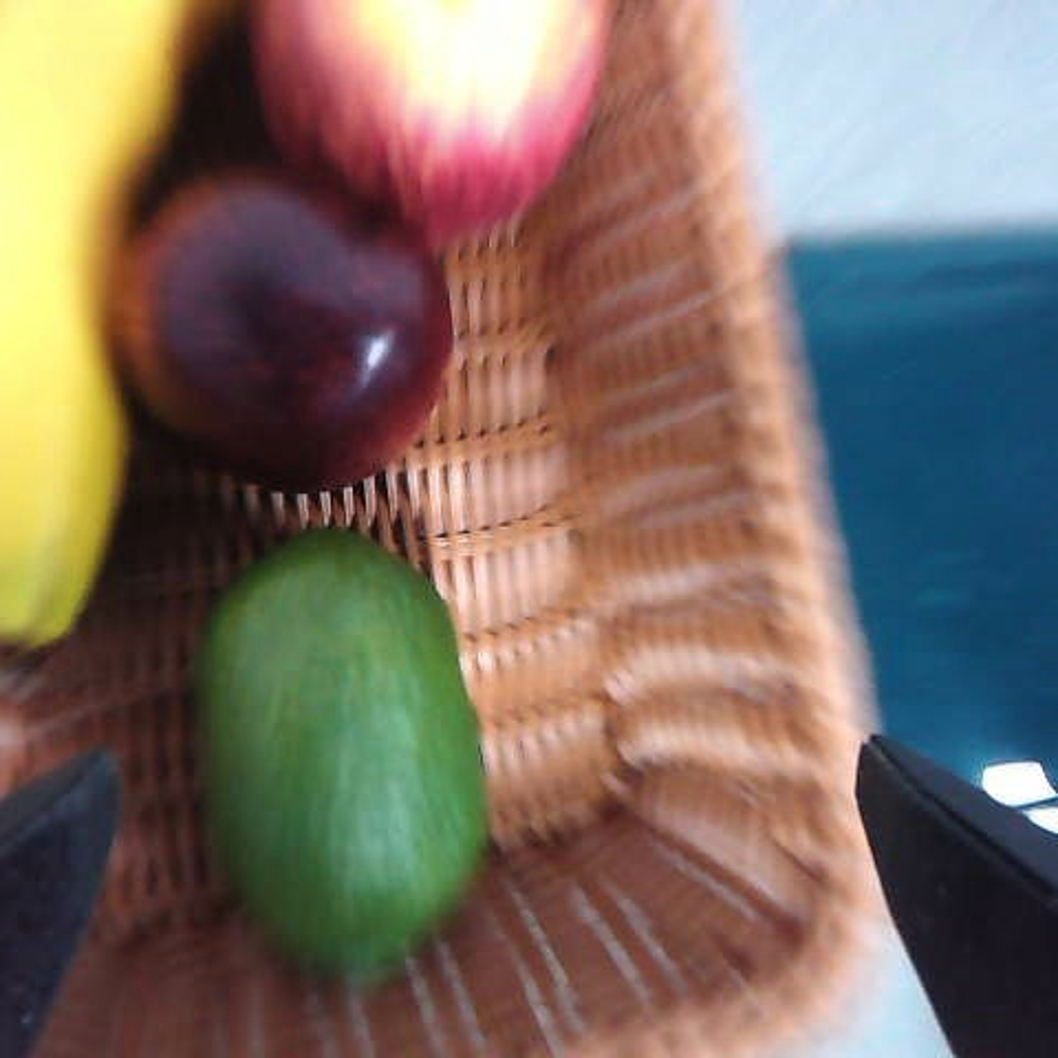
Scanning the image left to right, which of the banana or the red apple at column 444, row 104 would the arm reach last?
The red apple.
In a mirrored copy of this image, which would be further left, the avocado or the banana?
The avocado.
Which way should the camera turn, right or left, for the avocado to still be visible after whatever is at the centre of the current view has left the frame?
Left.
